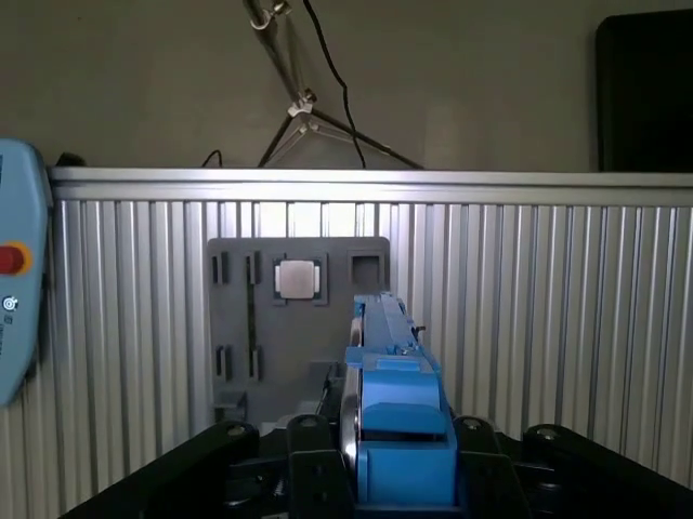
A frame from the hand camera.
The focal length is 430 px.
Prompt: Is the disk at x=349, y=427 more distant from the camera than 20 centimetres?
1. No
2. Yes
Response: 1. No

Prompt: Tell me the distance from the viewpoint to the spot at pixel x=252, y=66.
1. 126 centimetres
2. 82 centimetres
Response: 1. 126 centimetres

Prompt: Tell me how far into the scene the spot at pixel x=197, y=43 sits, measured from the camera.
1. 125 centimetres
2. 247 centimetres
Response: 1. 125 centimetres

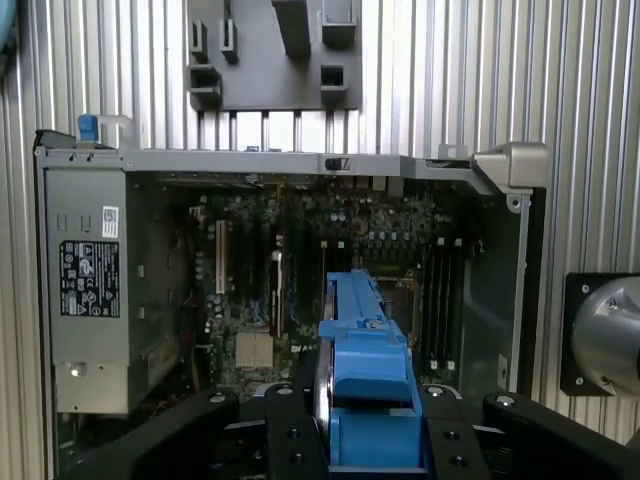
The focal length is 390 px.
Prompt: Is the spot at pixel x=439, y=363 more distant from the camera than 70 centimetres?
1. No
2. Yes
Response: 1. No

Prompt: Tell me the distance from the viewpoint to the blue bracket at x=365, y=349.
1. 15 centimetres
2. 7 centimetres
3. 10 centimetres
Response: 3. 10 centimetres

Prompt: Tell me how far into the scene the spot at pixel x=305, y=58 sits, measured from the camera.
1. 134 centimetres
2. 79 centimetres
3. 46 centimetres
Response: 3. 46 centimetres

